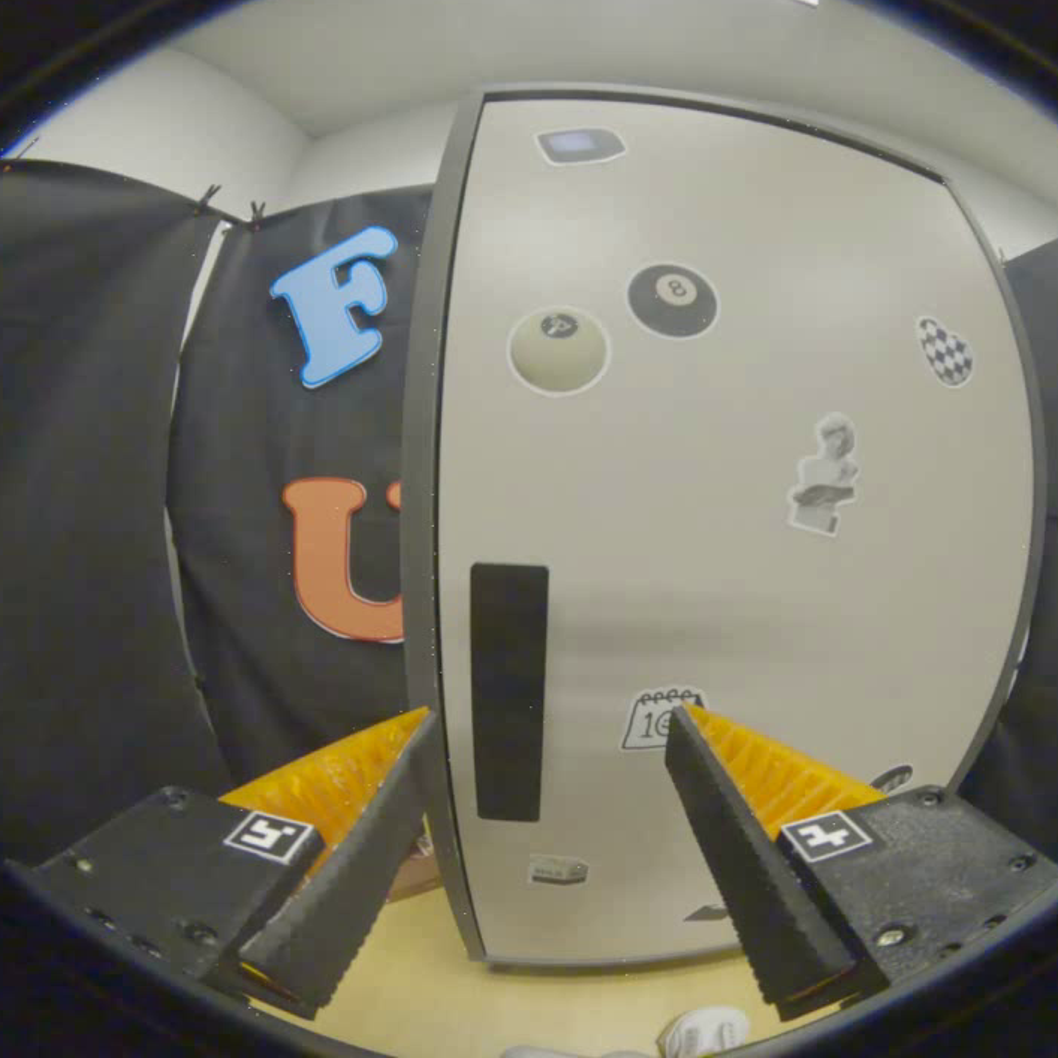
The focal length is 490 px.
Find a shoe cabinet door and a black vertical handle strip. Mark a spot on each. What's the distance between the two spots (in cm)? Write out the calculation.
Shoe cabinet door: at (725, 548), depth ≈ 20.7 cm
Black vertical handle strip: at (508, 692), depth ≈ 21.4 cm
Offset in the image plane ≈ 12.3 cm
Depth offset = 21.4 - 20.7 = 0.7 cm
Distance = √(offset in the image plane² + depth offset²) = √(12.3² + 0.7²) = 12.3 cm
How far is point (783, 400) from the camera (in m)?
0.200
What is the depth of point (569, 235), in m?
0.193
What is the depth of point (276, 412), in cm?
87.6
